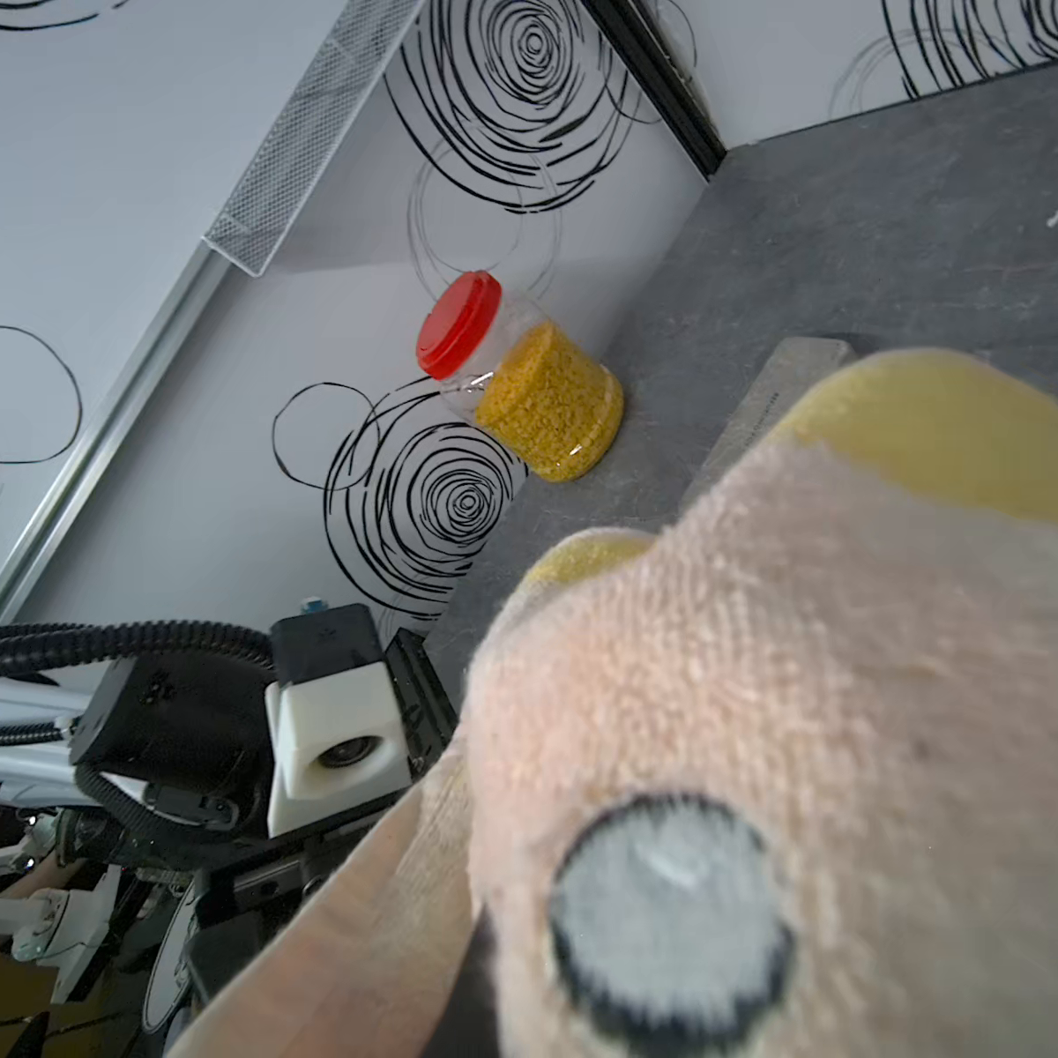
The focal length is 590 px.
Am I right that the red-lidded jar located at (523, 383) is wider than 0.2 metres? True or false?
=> False.
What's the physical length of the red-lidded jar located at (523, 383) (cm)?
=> Roughly 21.6 centimetres.
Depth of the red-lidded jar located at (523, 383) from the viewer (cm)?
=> 57.9 centimetres from the camera.
